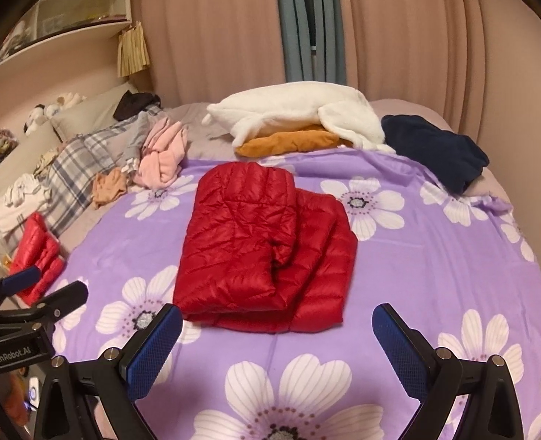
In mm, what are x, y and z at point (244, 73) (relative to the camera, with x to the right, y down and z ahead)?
(-170, -938, 1232)

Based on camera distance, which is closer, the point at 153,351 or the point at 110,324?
the point at 153,351

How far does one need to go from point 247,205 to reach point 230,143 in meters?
0.512

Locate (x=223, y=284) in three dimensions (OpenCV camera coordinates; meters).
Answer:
(-0.053, 0.072, 0.247)

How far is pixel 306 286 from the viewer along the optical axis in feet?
0.951

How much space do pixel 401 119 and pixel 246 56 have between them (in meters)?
1.080

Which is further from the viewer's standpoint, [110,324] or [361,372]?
[110,324]

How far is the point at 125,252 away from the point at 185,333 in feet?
1.019

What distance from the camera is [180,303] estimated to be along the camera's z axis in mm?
263

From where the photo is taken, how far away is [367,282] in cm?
34.3

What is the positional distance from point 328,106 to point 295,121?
11.4 cm

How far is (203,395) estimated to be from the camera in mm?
228

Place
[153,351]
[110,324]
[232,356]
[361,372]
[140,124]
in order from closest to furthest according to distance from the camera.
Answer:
1. [153,351]
2. [361,372]
3. [232,356]
4. [110,324]
5. [140,124]

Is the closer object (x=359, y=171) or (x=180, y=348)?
(x=180, y=348)

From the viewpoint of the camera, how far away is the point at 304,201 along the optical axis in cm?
36.3

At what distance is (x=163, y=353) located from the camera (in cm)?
8.3

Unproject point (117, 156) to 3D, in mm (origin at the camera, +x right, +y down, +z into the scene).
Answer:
(-738, -325, 886)

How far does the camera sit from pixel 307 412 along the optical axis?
0.200 meters

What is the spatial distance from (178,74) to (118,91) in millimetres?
454

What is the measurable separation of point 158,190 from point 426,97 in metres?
1.456

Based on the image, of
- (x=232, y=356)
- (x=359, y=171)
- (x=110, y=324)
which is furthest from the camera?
(x=359, y=171)

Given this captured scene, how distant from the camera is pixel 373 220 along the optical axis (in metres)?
0.462

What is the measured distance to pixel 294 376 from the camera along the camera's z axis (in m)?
0.243
